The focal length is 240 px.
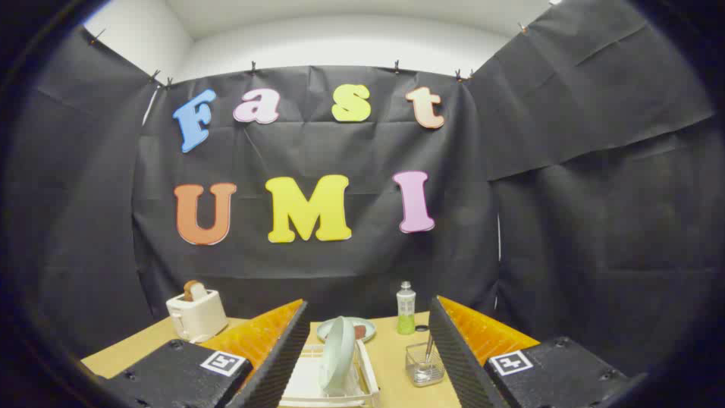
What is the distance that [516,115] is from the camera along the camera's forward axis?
80.1 centimetres

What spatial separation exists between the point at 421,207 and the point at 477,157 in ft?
1.354

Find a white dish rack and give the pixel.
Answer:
(327,389)

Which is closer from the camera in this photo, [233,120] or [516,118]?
[516,118]

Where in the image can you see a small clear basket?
(424, 366)

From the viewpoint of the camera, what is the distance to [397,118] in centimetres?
106.5

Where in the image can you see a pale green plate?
[338, 354]

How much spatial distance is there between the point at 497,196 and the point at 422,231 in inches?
16.27

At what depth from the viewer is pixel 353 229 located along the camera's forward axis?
973 mm

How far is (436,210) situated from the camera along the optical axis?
40.19 inches

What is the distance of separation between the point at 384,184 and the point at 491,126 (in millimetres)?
620

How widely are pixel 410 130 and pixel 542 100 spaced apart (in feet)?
2.011

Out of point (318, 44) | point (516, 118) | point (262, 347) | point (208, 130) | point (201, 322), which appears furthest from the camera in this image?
point (318, 44)

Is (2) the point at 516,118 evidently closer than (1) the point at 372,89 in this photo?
Yes

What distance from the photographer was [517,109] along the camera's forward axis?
790 mm

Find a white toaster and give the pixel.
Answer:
(196, 313)

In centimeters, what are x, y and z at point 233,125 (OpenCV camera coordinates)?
(-60.4, -41.8, 96.6)

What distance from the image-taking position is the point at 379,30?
1126mm

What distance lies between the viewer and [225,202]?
3.011 feet

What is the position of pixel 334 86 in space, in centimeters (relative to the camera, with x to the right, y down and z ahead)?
(-14.4, -65.7, 105.5)

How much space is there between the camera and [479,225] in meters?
1.015
